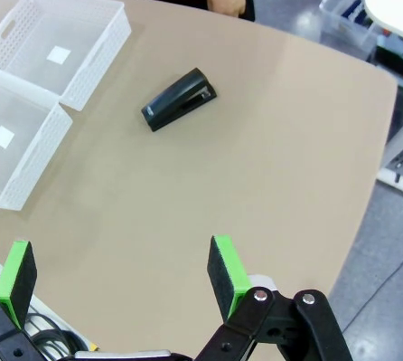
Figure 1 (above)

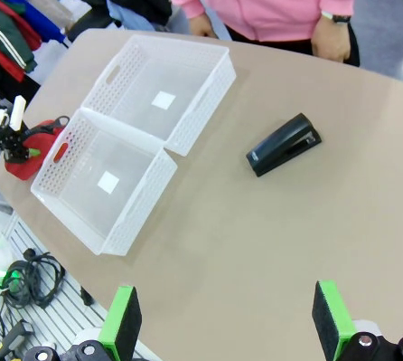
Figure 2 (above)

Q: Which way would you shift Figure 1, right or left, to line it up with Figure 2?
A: right
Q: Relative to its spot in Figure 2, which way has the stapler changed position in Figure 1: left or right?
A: left
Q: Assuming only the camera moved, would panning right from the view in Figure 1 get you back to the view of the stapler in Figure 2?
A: no
